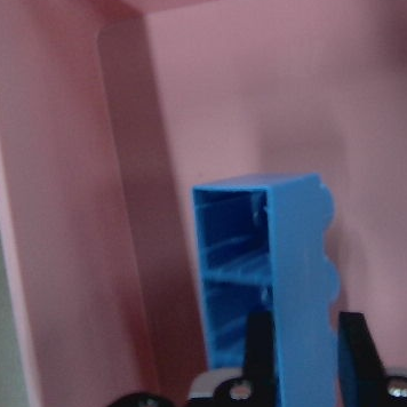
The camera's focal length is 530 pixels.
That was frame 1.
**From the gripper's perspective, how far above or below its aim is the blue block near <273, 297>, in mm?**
up 7 mm

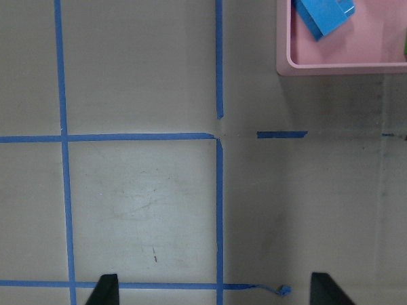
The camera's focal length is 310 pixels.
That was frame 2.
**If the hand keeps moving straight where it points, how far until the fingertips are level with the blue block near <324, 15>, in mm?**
approx. 282 mm

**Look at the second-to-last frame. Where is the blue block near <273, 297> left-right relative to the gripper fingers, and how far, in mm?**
left 11 mm

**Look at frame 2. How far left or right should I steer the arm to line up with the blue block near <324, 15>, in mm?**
right 161 mm

